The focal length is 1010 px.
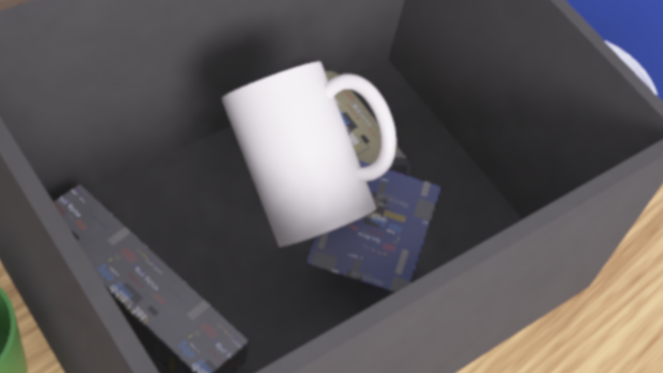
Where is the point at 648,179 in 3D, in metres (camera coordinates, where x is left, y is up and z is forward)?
(-0.221, 0.005, 0.691)

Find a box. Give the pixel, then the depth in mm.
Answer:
(155,298), 757 mm

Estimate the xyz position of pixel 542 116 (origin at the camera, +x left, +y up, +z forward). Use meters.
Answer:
(-0.169, 0.056, 0.801)

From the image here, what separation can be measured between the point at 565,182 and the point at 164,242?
32.6 centimetres

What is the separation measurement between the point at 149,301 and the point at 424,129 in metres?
0.308

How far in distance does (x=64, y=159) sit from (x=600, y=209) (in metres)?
0.406

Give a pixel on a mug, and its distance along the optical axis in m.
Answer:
(306,150), 0.700 m

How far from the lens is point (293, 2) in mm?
807

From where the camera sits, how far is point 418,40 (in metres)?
0.909

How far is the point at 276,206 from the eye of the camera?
2.340ft

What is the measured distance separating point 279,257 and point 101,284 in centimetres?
28.5

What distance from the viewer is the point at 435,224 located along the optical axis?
34.29 inches

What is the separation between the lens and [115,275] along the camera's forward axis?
0.763m

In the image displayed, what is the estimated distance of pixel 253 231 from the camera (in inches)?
33.21

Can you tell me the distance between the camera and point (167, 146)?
34.12 inches

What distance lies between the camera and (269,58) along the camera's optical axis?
0.851 meters
